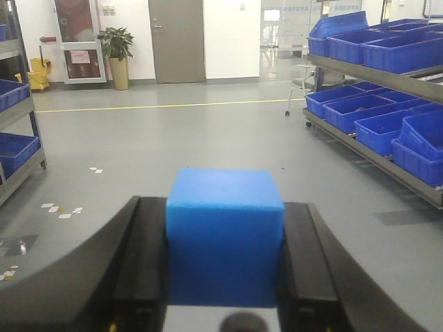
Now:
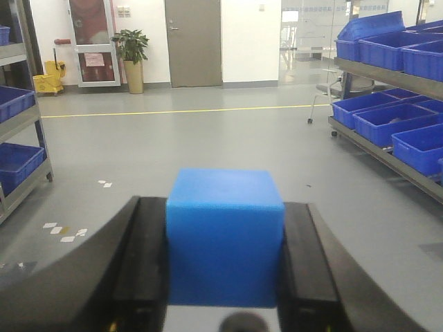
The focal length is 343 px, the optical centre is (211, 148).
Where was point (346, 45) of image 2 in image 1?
[316, 42]
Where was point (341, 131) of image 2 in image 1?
[314, 122]
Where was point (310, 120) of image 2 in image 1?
[287, 112]
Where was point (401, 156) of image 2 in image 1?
[363, 140]
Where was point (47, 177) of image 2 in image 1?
[41, 165]
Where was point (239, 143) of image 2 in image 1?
[221, 133]
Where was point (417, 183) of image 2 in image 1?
[375, 163]
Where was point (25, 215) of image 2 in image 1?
[23, 198]
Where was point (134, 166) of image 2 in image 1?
[123, 154]
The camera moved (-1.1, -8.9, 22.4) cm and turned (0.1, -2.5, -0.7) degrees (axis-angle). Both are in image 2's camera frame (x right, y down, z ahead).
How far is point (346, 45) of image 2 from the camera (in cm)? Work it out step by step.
Match in image 1: (316, 42)
Lens distortion: small
With the camera's turn undone = (316, 42) rotated by (-0.1, 2.5, 0.7) degrees = (334, 43)
Parallax in x = 334 − 346 = -12 px
Pixels from centre = 334 − 211 = 123 px
Depth = (focal length × move right − pixels from centre × move ahead) ÷ parallax = (343 × (-1.1) − 123 × 22.4) ÷ (-12) = (-377.3 − 2755.2) ÷ (-12) = -3132.5 ÷ (-12) = 261.0 cm
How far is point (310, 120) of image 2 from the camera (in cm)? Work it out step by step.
Match in image 1: (287, 112)
Lens distortion: small
With the camera's turn undone = (287, 112) rotated by (-0.1, 2.5, 0.7) degrees = (303, 113)
Parallax in x = 303 − 310 = -7 px, too small to triangulate
Estimated depth ≈ 363.7 cm
